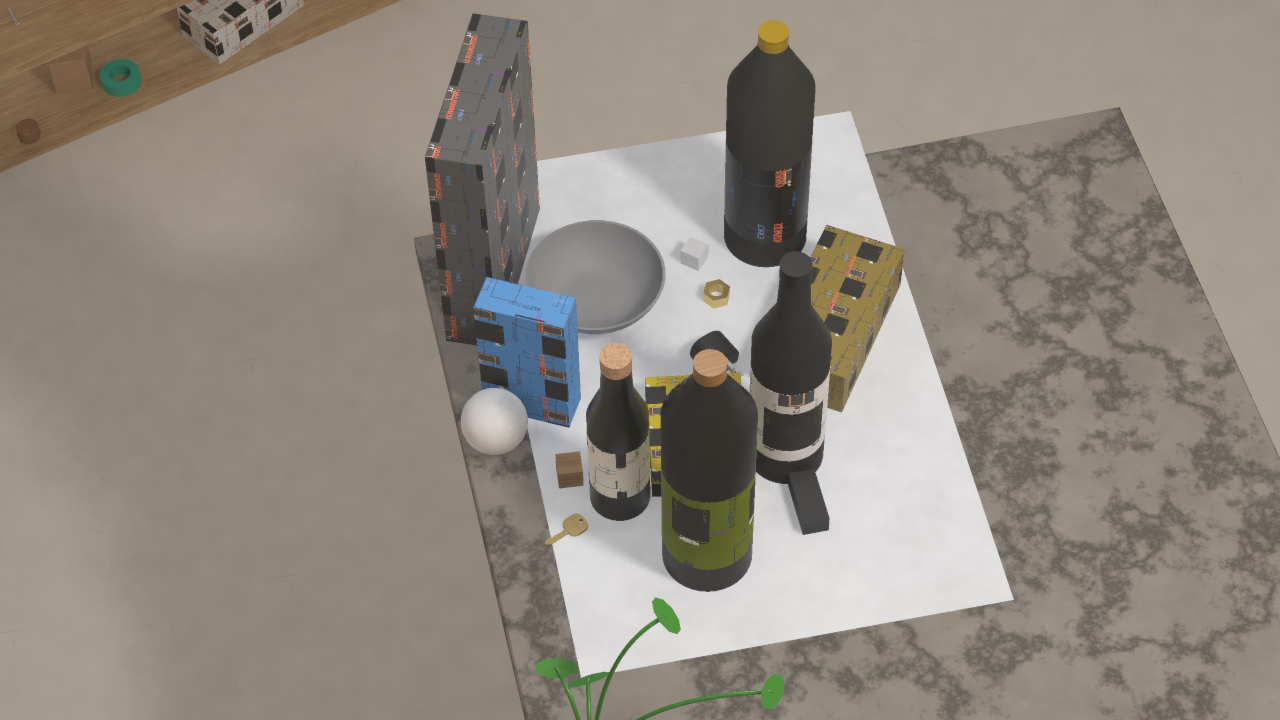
(1) Need depth of the bottle located at (708,477) from the camera. (Unit: m)
Solution: 2.40
(2) Find the distance between the spot at (505,213) and the camera. (Unit: m)
Solution: 2.65
(3) Less than 3.2 m from the camera: is that where the spot at (1197,605) is? (yes/no)
Solution: yes
(4) The spot at (691,477) from the ball located at (494,421), distance? (Unit: m)
Solution: 0.28
(5) Can you tell me whether the ball located at (494,421) or the spot at (344,3) is closer to the camera?
Solution: ball located at (494,421)
